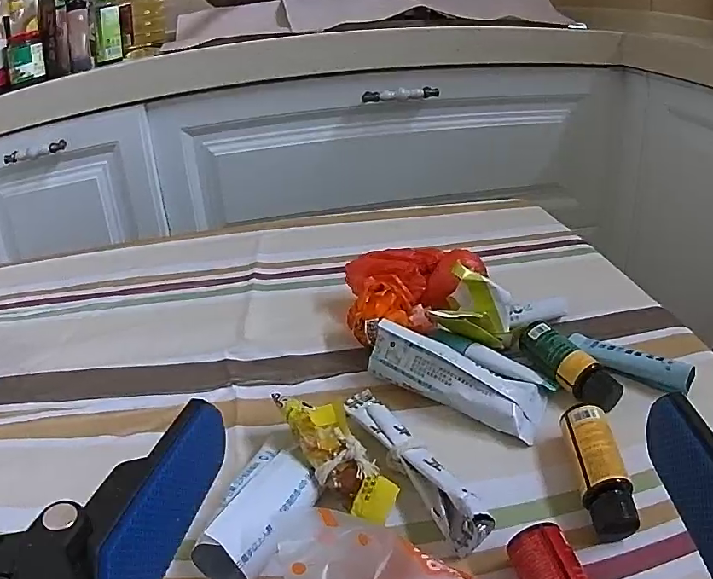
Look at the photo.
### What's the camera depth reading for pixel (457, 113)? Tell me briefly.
79.1 cm.

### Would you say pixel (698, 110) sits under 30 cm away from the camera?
No

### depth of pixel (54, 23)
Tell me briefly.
Depth: 69.4 cm.

